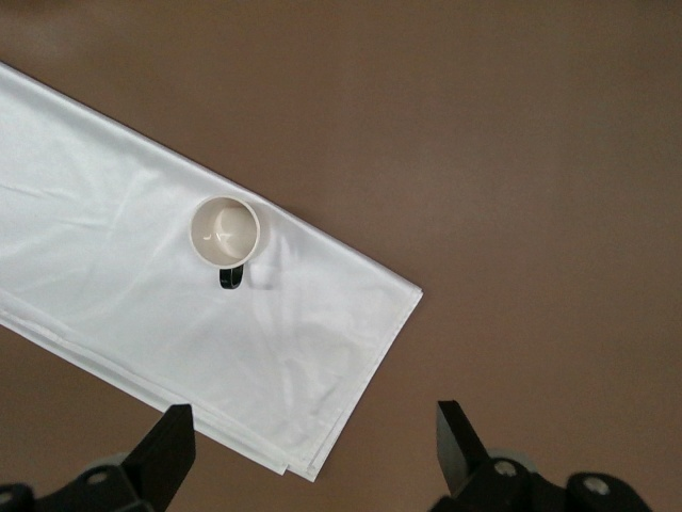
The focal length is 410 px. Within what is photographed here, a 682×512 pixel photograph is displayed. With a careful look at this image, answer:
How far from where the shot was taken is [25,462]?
64.2 centimetres

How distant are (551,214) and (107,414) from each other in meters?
0.73

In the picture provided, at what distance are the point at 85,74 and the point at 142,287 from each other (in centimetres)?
32.5

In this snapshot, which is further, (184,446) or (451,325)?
(451,325)

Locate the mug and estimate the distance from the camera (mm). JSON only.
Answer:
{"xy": [226, 234], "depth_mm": 607}

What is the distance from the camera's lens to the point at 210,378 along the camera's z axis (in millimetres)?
621

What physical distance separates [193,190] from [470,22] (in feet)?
1.52

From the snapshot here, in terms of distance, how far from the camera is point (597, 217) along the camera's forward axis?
0.59m

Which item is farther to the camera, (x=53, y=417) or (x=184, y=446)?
(x=53, y=417)

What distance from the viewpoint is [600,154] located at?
58.1 cm

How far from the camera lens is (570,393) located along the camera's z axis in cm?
60.3

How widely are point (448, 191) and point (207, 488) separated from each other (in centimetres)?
58.0

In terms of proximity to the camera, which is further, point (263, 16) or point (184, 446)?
point (263, 16)

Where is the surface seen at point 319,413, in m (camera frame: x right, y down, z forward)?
(-0.037, 0.233, 0.617)

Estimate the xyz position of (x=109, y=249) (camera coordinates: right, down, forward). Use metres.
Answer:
(-0.353, -0.013, 0.616)

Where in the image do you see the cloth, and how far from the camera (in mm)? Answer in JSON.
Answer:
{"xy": [129, 277], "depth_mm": 618}

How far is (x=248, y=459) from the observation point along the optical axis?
628 mm

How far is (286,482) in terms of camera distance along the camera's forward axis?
0.63 meters

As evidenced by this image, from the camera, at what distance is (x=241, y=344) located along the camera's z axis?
616 millimetres
